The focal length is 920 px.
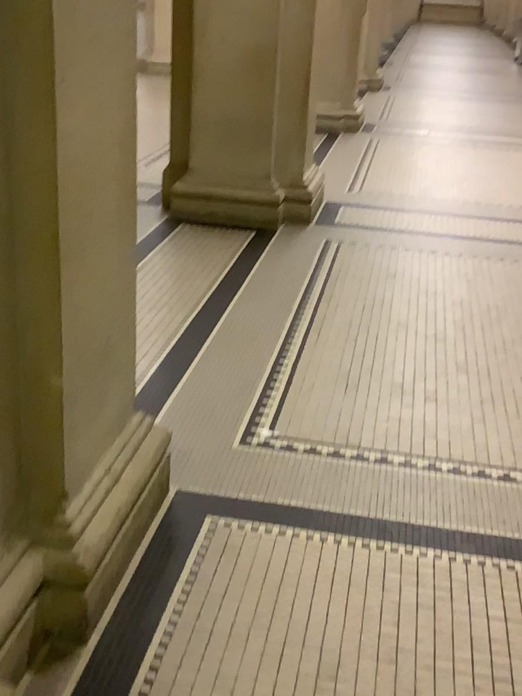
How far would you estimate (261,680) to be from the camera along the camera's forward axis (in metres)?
2.08

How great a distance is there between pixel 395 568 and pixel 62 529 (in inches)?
35.6

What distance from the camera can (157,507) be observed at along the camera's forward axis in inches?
107

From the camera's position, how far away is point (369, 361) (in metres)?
3.81

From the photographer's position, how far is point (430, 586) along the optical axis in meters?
2.44

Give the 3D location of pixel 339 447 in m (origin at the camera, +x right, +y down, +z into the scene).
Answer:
(0.27, 0.34, 3.12)

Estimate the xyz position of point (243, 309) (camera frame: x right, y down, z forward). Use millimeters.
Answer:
(-79, -182, 4288)

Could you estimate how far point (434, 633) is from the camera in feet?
7.43

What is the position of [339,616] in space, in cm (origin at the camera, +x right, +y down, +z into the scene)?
(19, 67, 231)

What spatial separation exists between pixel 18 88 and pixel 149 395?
5.77 feet

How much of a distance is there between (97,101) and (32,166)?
0.29m

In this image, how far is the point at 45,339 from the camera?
6.60 feet

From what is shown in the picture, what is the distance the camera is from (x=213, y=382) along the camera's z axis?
11.6 ft

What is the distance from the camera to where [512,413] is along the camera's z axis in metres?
3.43

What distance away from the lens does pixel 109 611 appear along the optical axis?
2266 mm
